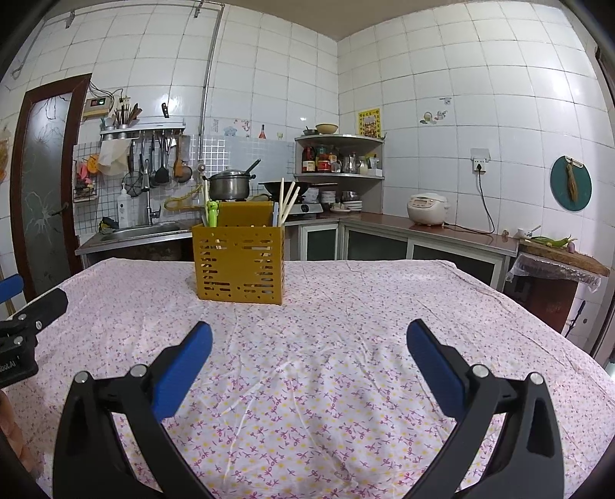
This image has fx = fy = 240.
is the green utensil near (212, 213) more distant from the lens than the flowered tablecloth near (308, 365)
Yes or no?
Yes
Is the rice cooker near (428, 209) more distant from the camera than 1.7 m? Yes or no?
No
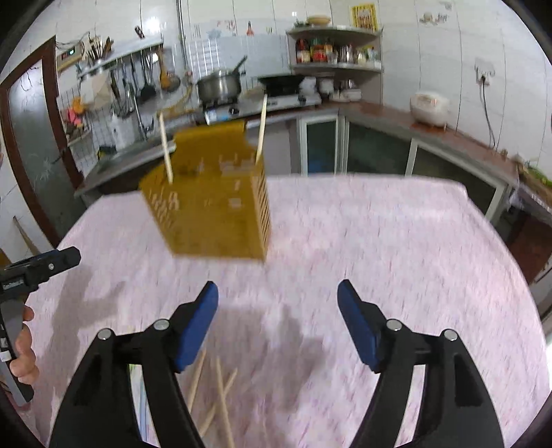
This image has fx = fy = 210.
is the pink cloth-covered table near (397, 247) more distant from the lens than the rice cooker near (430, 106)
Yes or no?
No
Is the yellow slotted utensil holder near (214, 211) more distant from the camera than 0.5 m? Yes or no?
No
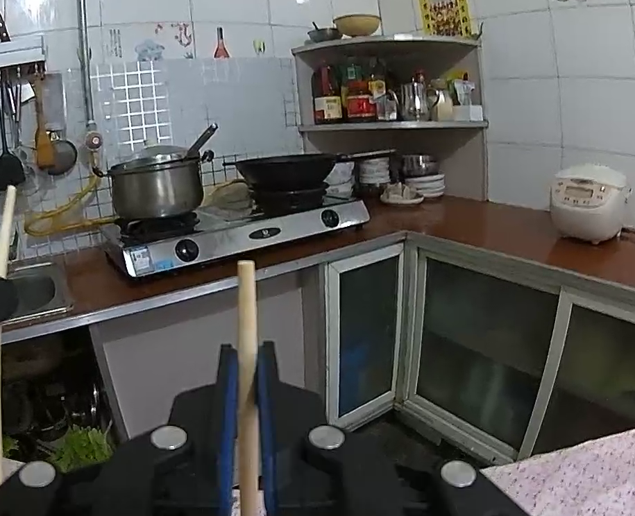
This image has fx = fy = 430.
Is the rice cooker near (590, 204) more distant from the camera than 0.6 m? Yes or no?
Yes
